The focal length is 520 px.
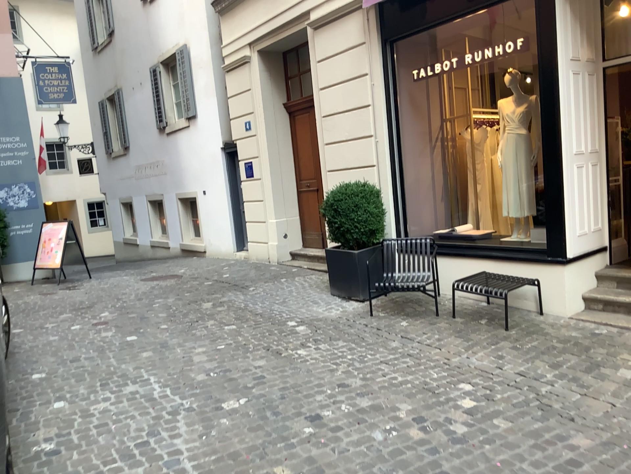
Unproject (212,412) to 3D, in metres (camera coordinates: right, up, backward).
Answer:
(-0.63, -1.13, -3.38)

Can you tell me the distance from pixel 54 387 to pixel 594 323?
4517 millimetres

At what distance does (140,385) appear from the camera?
12.6ft

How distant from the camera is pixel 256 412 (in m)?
3.36

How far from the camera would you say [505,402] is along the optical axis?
3.42 meters

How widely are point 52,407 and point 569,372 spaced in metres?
3.65

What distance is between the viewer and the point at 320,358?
14.3 ft

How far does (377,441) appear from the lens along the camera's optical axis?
2947mm

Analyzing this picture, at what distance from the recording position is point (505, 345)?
445 centimetres

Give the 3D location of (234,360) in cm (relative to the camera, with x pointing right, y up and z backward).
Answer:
(-63, -102, -435)

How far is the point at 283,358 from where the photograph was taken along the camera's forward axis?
4379 mm

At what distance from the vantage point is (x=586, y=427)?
308 cm

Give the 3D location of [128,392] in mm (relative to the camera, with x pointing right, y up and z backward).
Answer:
(-1292, -1101, -3715)

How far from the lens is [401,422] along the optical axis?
318 cm
